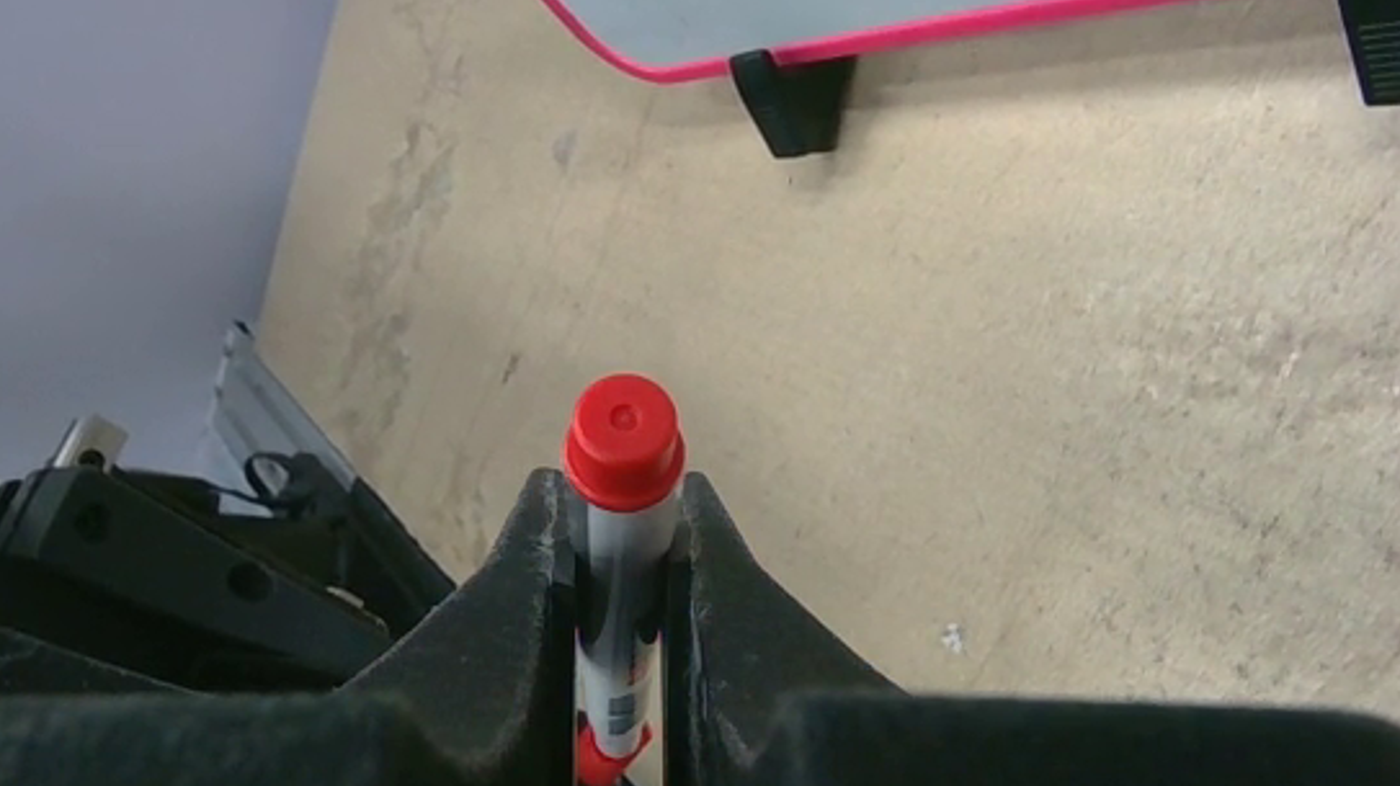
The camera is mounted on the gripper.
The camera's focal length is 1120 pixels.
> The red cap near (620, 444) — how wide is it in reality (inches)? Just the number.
0.4
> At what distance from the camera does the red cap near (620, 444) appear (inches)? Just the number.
4.3
